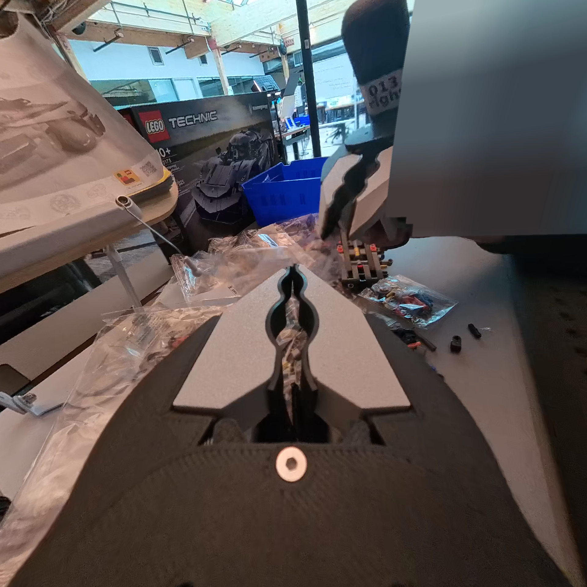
### What depth does the camera see the stand at <73, 249> at, in millimetres? Format: JSON
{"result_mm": 208}

### How far is the table at <495, 381> from me, looking through this camera, in millimetres? Format: JSON
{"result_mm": 212}

### what depth is the blue bin at <286, 193> at
Measure in millimetres. Format: JSON
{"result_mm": 517}

